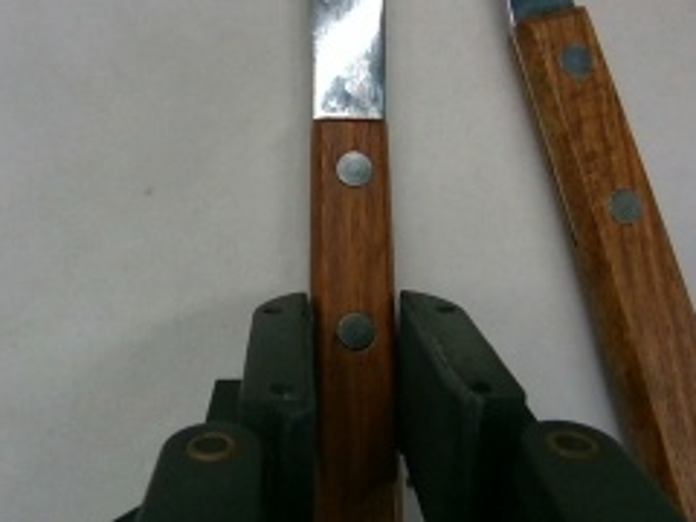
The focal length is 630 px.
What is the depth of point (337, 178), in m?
0.095
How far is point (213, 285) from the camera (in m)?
0.111
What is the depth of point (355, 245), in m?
0.091
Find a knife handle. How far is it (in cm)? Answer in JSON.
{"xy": [674, 416], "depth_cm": 10.3}
